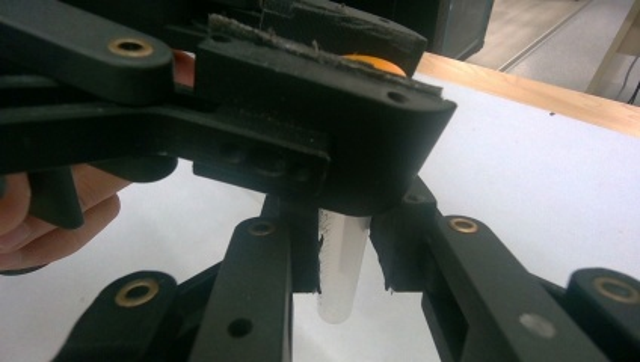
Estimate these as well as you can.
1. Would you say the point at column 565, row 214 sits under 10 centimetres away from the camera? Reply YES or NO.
NO
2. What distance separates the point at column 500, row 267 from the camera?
7.0 centimetres
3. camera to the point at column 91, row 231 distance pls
10.6 centimetres
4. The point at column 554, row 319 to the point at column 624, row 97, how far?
160.1 centimetres
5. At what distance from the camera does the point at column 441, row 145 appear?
29.6 centimetres
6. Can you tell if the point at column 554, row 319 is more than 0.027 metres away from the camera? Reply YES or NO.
YES
